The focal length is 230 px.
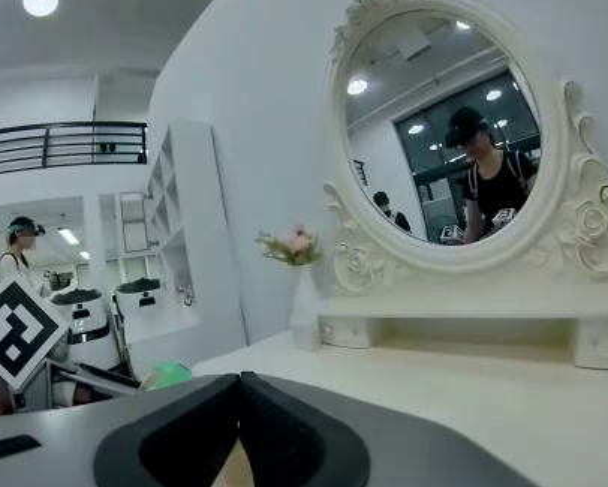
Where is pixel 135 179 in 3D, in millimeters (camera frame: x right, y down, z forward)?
(-2216, -943, 2471)

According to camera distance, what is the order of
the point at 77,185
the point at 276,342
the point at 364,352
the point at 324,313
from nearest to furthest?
the point at 364,352 < the point at 324,313 < the point at 276,342 < the point at 77,185

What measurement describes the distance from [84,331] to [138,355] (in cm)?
142.2

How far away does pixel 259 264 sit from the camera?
97.7 centimetres

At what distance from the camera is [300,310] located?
65.3 cm

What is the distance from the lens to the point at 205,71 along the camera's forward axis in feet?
4.029

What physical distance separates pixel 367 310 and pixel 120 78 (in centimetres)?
508.1

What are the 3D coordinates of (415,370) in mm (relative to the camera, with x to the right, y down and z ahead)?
(199, 207, 352)

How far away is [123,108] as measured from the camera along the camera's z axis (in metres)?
2.811

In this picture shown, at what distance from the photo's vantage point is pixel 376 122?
55.6cm

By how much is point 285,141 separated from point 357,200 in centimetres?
38.5

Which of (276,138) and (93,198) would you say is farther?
(93,198)

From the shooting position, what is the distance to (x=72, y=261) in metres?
2.538

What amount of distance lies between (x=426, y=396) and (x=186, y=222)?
3.600ft

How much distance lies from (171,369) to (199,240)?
941mm

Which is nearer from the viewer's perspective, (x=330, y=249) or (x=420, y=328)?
(x=420, y=328)

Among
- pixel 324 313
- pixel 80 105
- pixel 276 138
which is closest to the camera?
pixel 324 313

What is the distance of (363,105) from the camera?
0.570 metres

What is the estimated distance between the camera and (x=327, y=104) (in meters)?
0.595

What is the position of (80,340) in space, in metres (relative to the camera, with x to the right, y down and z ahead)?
(-1.970, 0.879, 1.282)

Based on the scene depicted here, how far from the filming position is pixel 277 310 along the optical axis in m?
0.917

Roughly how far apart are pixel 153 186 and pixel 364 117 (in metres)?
1.616

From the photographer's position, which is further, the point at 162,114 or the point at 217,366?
the point at 162,114
